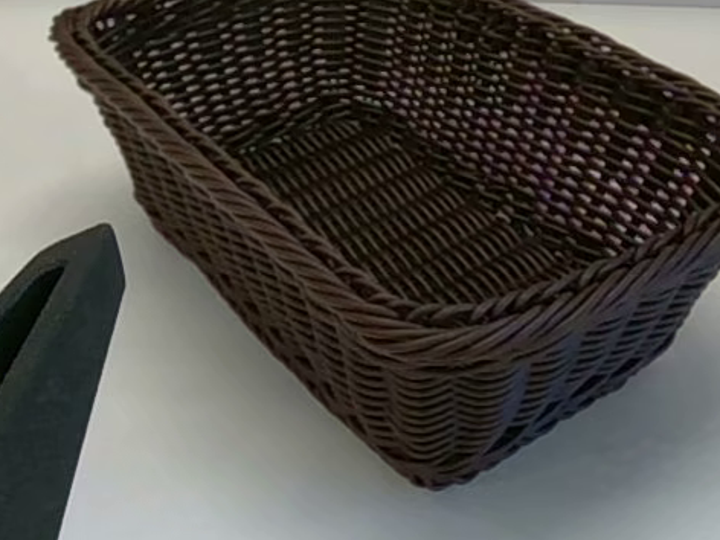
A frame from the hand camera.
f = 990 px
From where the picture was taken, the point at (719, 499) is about 311mm away.
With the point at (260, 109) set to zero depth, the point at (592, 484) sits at -163mm.
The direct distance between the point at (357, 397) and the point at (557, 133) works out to 161mm.
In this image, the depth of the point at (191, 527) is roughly 312mm.
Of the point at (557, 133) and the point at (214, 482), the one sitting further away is the point at (557, 133).
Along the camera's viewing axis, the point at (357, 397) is 311mm out.
